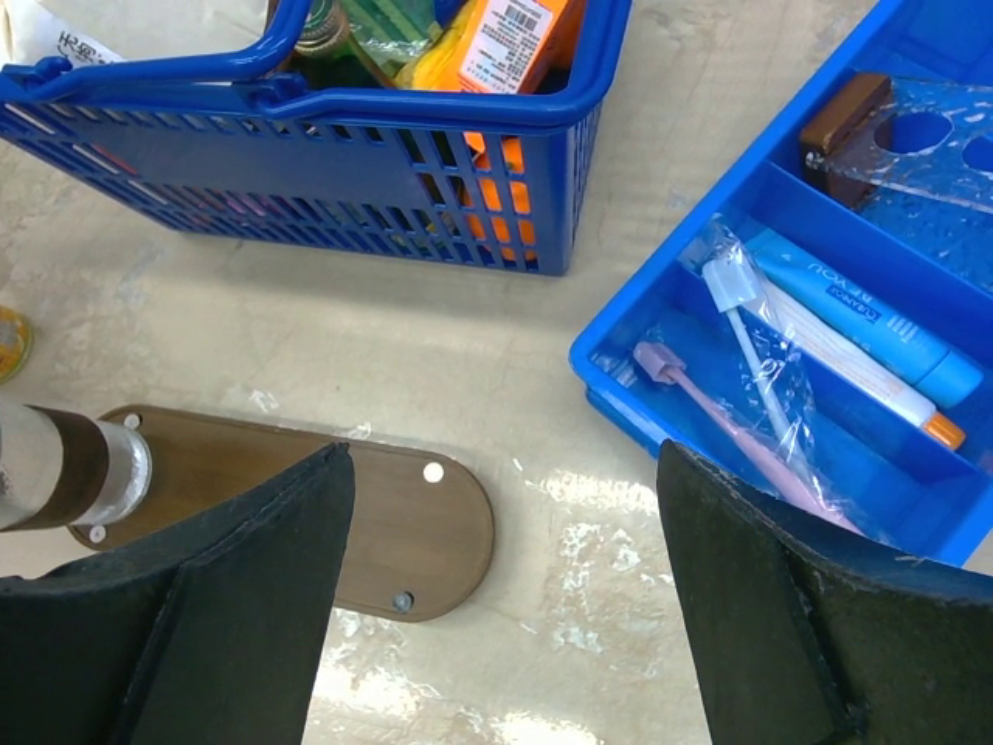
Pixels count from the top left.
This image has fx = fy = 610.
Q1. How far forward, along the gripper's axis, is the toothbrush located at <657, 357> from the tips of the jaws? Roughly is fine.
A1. ~163 millimetres

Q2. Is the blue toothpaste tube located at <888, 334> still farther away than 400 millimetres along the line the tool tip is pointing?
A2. No

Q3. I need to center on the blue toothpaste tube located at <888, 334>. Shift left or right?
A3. Right

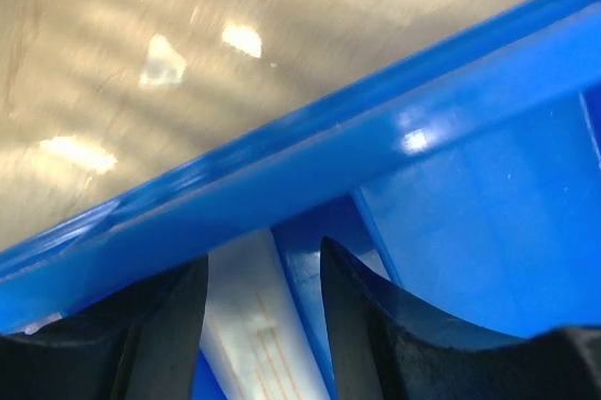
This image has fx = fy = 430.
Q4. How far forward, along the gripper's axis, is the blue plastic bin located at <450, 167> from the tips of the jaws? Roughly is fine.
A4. ~24 millimetres

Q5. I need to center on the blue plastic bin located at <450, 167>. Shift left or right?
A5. Right

